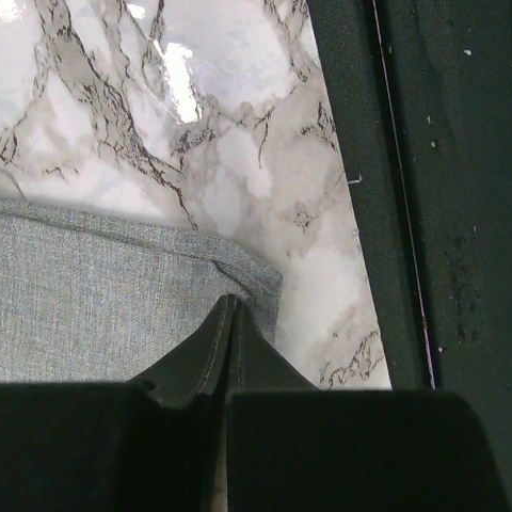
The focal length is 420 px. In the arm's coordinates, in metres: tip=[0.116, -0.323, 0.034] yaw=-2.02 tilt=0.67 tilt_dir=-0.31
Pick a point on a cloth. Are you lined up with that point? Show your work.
Cloth: at (29, 292)
Spot straight below the gripper: (242, 298)
Offset right in the image ~ -0.089 m
Offset up in the image ~ 0.002 m
Image right, in the arm's axes = (cos(yaw), sin(yaw)) = (cos(-2.02), sin(-2.02)) = (-0.434, -0.901)
Image up, in the arm's axes = (-sin(yaw), cos(yaw)) = (0.901, -0.434)
Move = offset right * image right + offset up * image up = -0.089 * (-0.434, -0.901) + 0.002 * (0.901, -0.434) = (0.040, 0.079) m
Goal = tip + move = (0.116, -0.323) + (0.040, 0.079) = (0.156, -0.244) m
Length of the move = sqrt(0.040**2 + 0.079**2) = 0.089 m
Lined up (within 0.02 m)? 0.089 >= 0.02, so no
